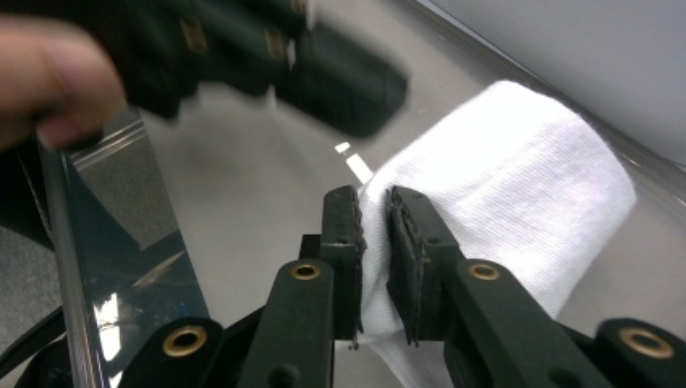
(1) Along the camera's depth axis, how much farther is the surface at (635, 186) than the white cloth @ (502, 170)? Report lengths in mm. Answer in JSON.
Solution: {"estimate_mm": 51}
(2) Which has the larger depth value, the surface at (607, 275) or the surface at (198, 149)? Answer in JSON.
Solution: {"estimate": "surface at (198, 149)"}
(3) Which of these two is further from the camera: the surface at (186, 238), the surface at (395, 188)? Answer in JSON.
Solution: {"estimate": "surface at (186, 238)"}
(4) Of the surface at (259, 286) and the surface at (334, 59), which is a longer way from the camera? Answer in JSON.
Solution: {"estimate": "surface at (259, 286)"}
(5) Distance of the white cloth @ (502, 170) relative to the surface at (186, 238)? Report lengths in mm. Answer in JSON.
Solution: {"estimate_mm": 136}
